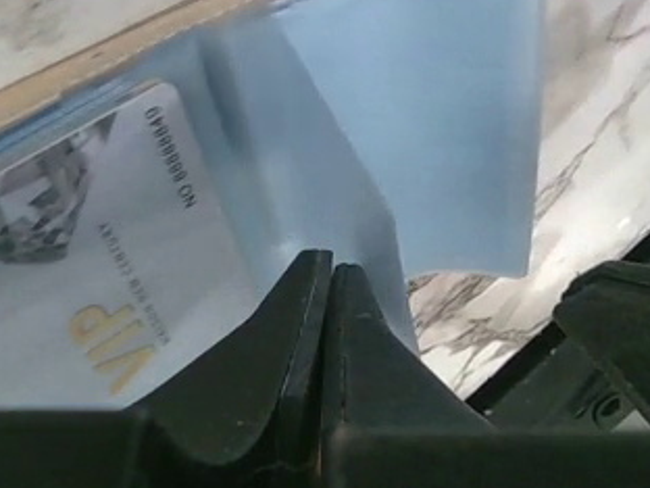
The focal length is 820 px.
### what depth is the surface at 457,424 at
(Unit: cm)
About 7.7 cm.

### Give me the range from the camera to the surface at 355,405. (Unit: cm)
About 8.2 cm.

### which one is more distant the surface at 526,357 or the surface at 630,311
The surface at 526,357.

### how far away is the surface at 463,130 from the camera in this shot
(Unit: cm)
About 16.7 cm.

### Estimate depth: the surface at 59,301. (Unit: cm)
About 15.3 cm.

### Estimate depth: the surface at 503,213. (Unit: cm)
About 18.7 cm.

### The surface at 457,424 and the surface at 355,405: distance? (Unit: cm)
About 1.1 cm.

